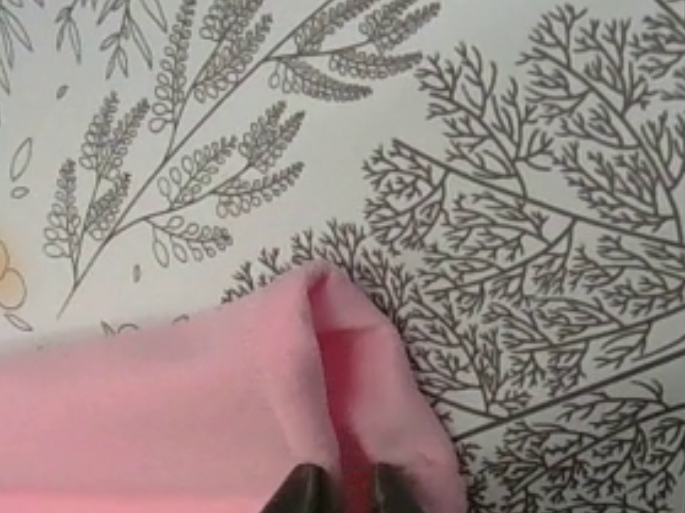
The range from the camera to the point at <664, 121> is 12.7 cm.
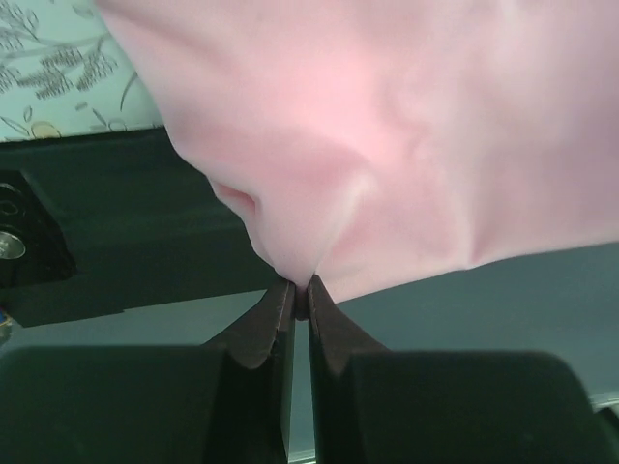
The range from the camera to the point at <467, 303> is 31.7 cm.
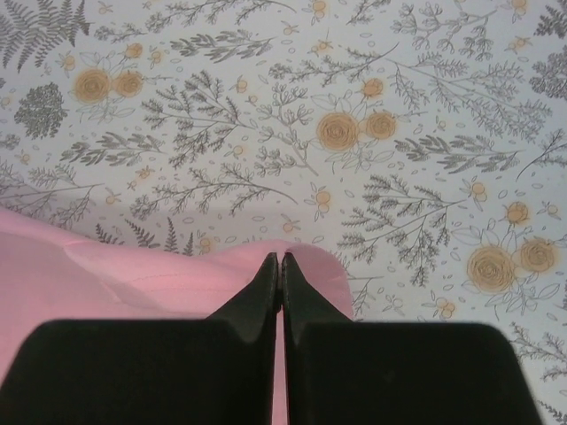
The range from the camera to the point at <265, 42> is 35.3 cm.
